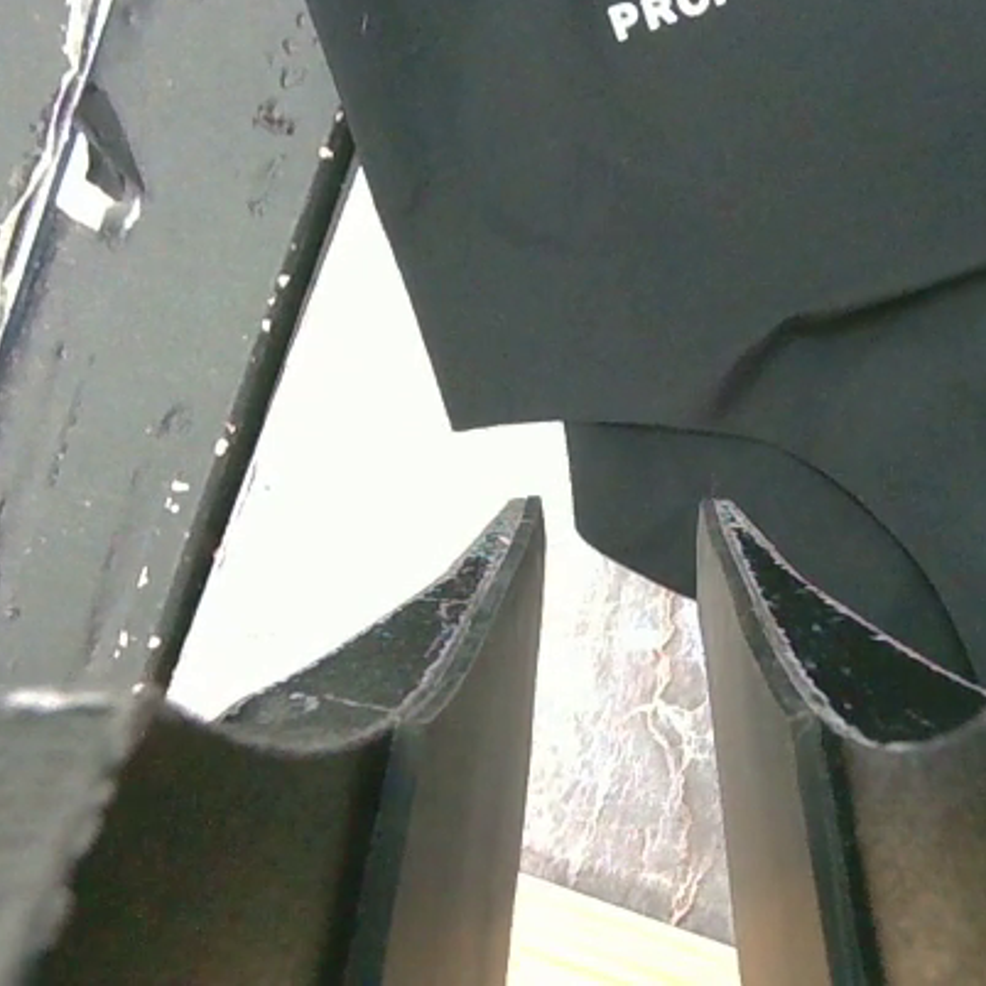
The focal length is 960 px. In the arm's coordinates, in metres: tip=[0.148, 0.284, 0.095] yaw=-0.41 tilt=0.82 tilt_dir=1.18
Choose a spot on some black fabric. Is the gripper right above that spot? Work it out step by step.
Black fabric: pixel (984, 251)
Going straight down, the gripper lands at: (631, 471)
Gap right in the image ≈ 0.082 m
Gap up in the image ≈ 0.052 m
Image right, in the arm's axes = (cos(yaw), sin(yaw)) = (cos(-0.41), sin(-0.41)) = (0.917, -0.399)
Image up, in the arm's axes = (-sin(yaw), cos(yaw)) = (0.399, 0.917)
Move = gap right · image right + gap up · image up = 0.082 · (0.917, -0.399) + 0.052 · (0.399, 0.917) = (0.096, 0.015) m
Goal = tip + move = (0.148, 0.284) + (0.096, 0.015) = (0.244, 0.299) m
Length of the move = √(0.096² + 0.015²) = 0.097 m
Lined up (within 0.02 m)? 0.097 ≥ 0.02, so no
